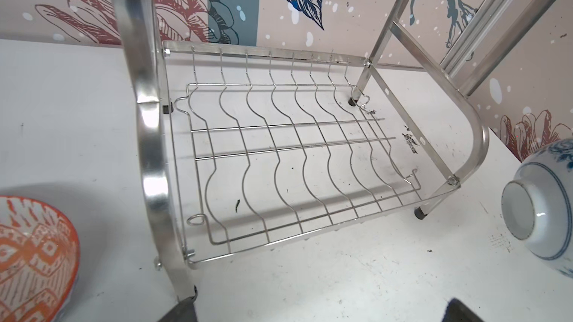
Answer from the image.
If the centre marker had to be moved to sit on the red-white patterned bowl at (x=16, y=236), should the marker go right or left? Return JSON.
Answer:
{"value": "left"}
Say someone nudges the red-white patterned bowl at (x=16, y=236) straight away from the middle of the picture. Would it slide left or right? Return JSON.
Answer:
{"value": "left"}
